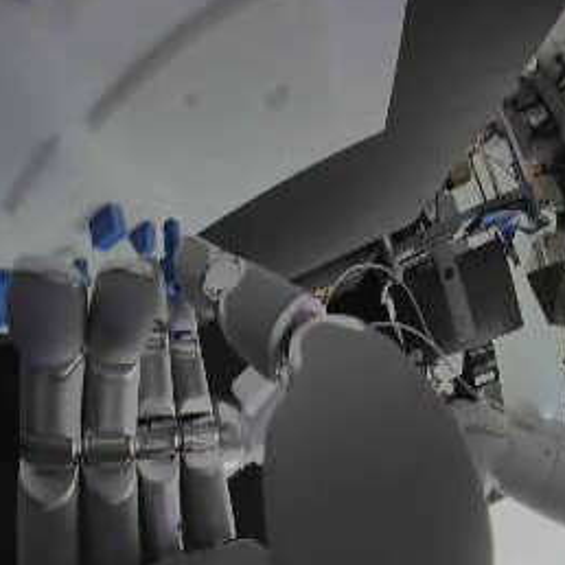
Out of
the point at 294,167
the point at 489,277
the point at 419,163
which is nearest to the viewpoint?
the point at 294,167

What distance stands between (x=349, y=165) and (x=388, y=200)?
17.5 centimetres

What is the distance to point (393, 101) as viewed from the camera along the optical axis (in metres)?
0.221

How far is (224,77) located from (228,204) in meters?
0.127

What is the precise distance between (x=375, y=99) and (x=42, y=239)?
243 millimetres

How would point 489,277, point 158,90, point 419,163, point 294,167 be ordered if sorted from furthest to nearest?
point 489,277, point 419,163, point 294,167, point 158,90

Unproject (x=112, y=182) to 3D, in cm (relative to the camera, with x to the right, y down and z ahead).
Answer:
(-9.7, -5.2, 15.6)

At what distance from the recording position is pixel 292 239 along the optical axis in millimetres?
437

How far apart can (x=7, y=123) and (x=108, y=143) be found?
0.051m

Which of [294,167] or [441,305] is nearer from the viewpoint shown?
[294,167]

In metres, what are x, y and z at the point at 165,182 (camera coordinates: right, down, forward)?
(-0.075, -0.056, 0.185)

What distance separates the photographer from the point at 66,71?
8.9cm

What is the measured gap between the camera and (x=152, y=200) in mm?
194

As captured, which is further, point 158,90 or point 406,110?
point 406,110

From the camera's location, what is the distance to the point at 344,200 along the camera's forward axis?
14.88 inches

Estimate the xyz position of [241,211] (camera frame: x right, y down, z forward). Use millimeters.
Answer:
(-38, -56, 289)

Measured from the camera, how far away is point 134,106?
122 mm

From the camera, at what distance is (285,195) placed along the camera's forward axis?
30.1 centimetres

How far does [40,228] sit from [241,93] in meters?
0.137

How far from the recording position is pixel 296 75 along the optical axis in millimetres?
156

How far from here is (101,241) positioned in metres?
0.161

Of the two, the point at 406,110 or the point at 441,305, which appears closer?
the point at 406,110

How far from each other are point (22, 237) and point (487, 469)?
0.599 m
